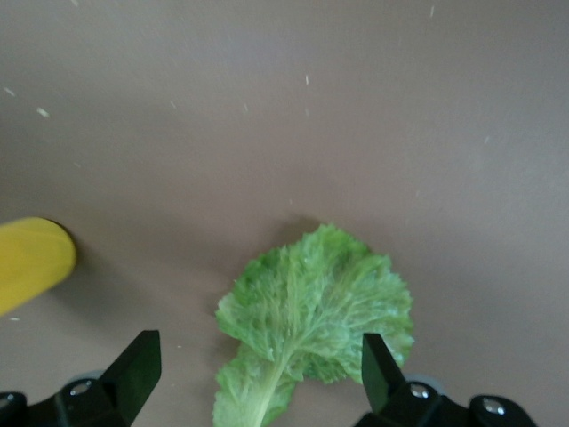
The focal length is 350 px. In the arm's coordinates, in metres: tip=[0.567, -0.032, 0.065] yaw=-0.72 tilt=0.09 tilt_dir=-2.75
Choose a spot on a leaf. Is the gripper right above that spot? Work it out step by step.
Leaf: pixel (310, 310)
Where the gripper would land: (272, 289)
Error right in the image ≈ 0.025 m
Error up in the image ≈ -0.010 m
Image right, in the arm's axes = (cos(yaw), sin(yaw)) = (cos(-0.72), sin(-0.72)) = (0.752, -0.659)
Image up, in the arm's axes = (-sin(yaw), cos(yaw)) = (0.659, 0.752)
Move = error right × image right + error up × image up = 0.025 × (0.752, -0.659) + (-0.010) × (0.659, 0.752) = (0.012, -0.024) m
Goal = tip + move = (0.567, -0.032) + (0.012, -0.024) = (0.579, -0.056) m
Distance to move = √(0.012² + (-0.024)²) = 0.027 m
Lined up (within 0.02 m)? 0.027 ≥ 0.02, so no
